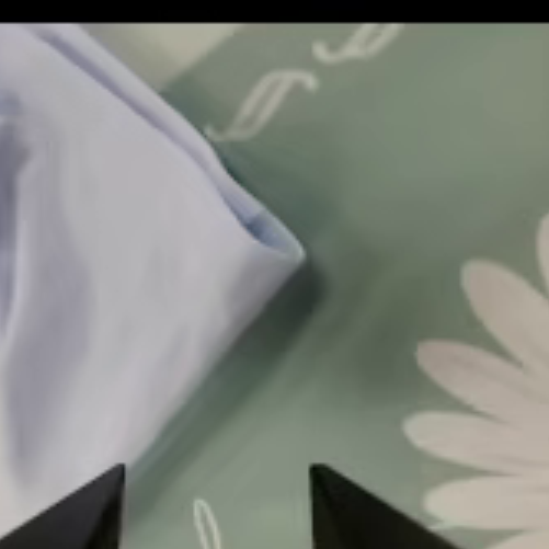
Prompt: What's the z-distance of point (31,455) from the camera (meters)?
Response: 0.269 meters or so.

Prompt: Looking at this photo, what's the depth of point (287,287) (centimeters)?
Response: It's 20.4 centimeters away.

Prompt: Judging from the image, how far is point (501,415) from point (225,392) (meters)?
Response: My estimate is 0.079 meters.

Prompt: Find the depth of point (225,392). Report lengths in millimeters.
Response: It's 222 millimeters away.

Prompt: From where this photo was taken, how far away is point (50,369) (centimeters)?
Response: Maybe 25.6 centimeters.

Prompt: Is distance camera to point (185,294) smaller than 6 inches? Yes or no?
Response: No.

